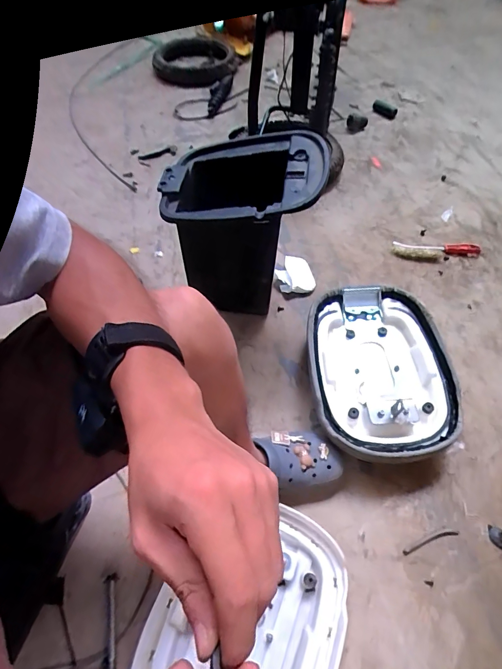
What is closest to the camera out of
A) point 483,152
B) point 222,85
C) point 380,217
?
point 380,217

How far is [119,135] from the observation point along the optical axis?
125.6cm

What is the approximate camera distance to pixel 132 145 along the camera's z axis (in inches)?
48.12

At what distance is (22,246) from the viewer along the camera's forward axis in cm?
30.1

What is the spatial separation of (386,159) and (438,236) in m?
0.29

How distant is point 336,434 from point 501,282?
0.64 metres

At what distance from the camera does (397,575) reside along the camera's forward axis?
630 mm

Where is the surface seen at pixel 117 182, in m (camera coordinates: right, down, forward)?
(-0.394, -0.449, 1.137)

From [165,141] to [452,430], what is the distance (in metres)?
1.18

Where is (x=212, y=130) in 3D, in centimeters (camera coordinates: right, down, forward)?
(-12.3, -64.6, 121.7)

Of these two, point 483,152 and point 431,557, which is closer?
point 431,557

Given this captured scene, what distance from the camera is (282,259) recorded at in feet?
3.19

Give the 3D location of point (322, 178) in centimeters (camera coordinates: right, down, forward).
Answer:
(11.6, -25.4, 62.5)

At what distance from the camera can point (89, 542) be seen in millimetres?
656

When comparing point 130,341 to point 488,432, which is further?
point 488,432

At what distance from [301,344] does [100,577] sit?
0.57m

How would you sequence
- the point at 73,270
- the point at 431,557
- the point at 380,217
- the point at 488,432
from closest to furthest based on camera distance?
the point at 73,270 → the point at 431,557 → the point at 488,432 → the point at 380,217

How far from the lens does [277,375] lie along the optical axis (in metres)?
0.82

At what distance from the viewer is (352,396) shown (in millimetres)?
730

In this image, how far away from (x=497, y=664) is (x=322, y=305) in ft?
2.08

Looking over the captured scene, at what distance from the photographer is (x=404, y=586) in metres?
0.62

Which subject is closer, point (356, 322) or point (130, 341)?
point (130, 341)

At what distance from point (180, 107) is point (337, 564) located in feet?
4.54
